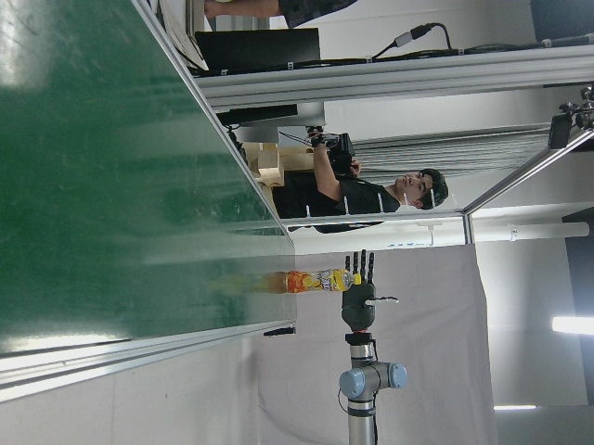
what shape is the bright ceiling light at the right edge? it's a long, straight strip.
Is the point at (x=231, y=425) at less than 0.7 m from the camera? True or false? false
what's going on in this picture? it's a sideways view of a room with a shiny green table, a bottle by a black robot hand on an arm, and a man in a black t-shirt holding some equipment in the background.
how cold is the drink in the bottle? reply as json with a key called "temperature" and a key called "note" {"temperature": null, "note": "can't tell the temperature from a photo"}
